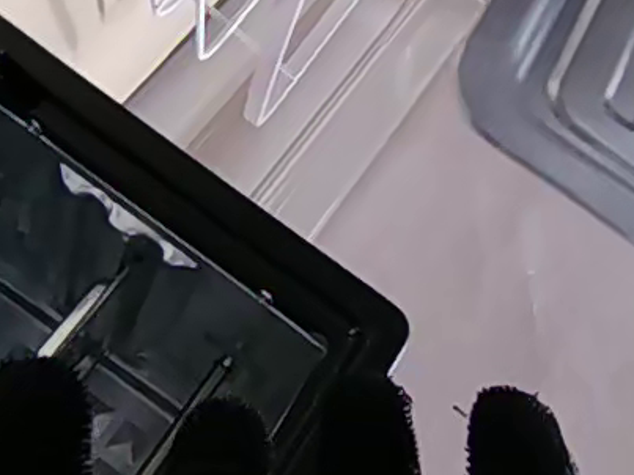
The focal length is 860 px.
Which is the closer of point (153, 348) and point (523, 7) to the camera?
point (523, 7)

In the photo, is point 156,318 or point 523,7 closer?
point 523,7

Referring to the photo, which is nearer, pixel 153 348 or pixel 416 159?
pixel 153 348

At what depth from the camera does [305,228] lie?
62.7 centimetres

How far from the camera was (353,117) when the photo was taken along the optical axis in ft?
2.176

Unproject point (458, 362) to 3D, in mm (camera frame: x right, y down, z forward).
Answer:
(104, 90, 619)

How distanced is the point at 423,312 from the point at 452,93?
0.184m

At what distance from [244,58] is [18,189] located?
349mm

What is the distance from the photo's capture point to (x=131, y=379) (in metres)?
0.410

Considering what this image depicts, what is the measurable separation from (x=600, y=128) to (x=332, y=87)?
1.673 feet

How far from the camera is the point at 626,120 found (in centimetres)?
17.2

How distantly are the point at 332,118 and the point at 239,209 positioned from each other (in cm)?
39.9

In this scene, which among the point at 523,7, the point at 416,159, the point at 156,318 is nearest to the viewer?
the point at 523,7

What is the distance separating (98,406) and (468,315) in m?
0.309

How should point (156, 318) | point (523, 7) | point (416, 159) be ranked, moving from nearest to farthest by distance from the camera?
point (523, 7)
point (156, 318)
point (416, 159)

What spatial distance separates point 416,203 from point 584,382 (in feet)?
0.603

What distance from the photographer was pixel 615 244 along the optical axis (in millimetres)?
667

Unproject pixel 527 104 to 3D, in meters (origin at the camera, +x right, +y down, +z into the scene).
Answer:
(0.042, -0.026, 0.166)

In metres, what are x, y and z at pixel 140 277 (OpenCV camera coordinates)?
(-0.062, 0.014, 0.317)

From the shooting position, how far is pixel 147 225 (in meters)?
0.283

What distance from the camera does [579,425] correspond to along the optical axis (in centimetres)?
61.5

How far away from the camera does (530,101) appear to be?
0.166 metres

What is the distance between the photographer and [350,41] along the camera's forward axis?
0.684 m
